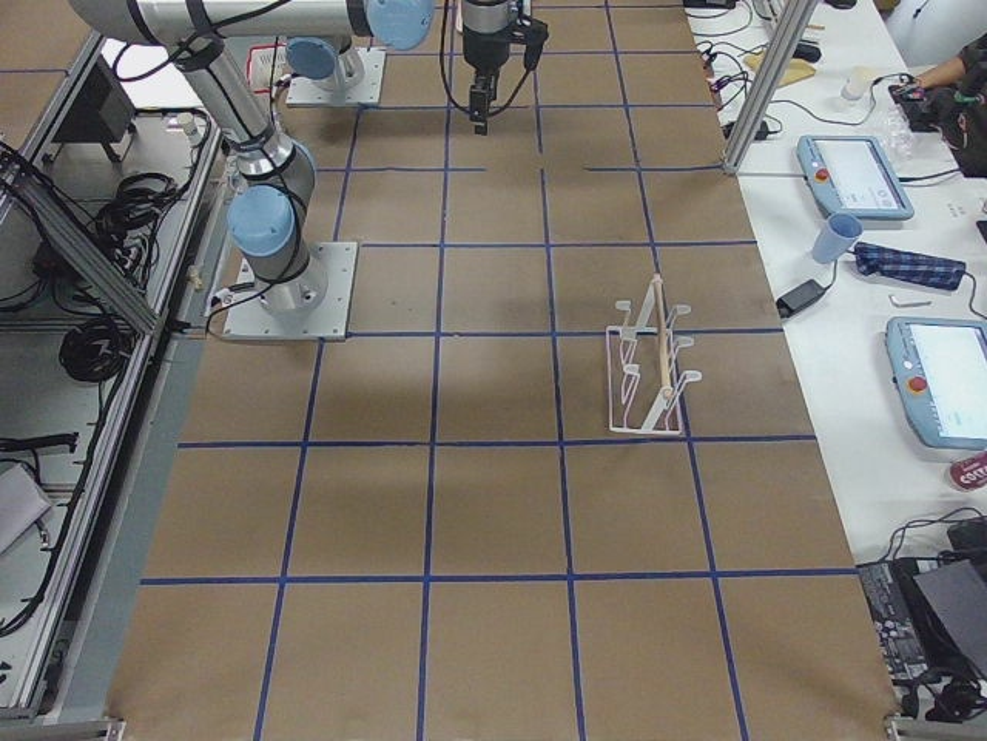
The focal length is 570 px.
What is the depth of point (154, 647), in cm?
89.4
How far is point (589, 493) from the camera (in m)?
1.010
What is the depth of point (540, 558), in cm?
95.8
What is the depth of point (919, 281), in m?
1.318
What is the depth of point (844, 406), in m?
1.179
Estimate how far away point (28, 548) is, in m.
1.612
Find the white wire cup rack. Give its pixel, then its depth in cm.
(645, 383), 111.8 cm
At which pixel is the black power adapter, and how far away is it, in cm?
(811, 290), 129.9 cm
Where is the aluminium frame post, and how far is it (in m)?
(793, 31), 1.097 m
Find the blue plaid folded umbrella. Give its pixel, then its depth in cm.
(933, 272), 130.5 cm
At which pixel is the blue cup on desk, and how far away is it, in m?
(842, 230), 1.312 m
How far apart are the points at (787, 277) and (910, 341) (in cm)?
28.3
